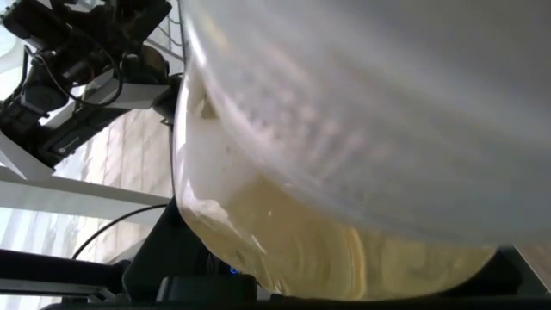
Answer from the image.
What's the range from the camera to point (147, 13)? [inches] Round it. Use a full sentence.
The z-distance from the camera to point (147, 13) is 19 inches.
I'd like the distance from the camera to point (116, 104). [inches] Round it. Use a full sentence.
Point (116, 104) appears at a camera distance of 19 inches.
Say the depth of point (80, 67). [inches] Round it. Use a full sentence.
The image puts point (80, 67) at a depth of 17 inches.
what is distance between point (116, 104) and point (67, 21)
[inches] Round it. Use a full sentence.
The 3D distance between point (116, 104) and point (67, 21) comes to 5 inches.
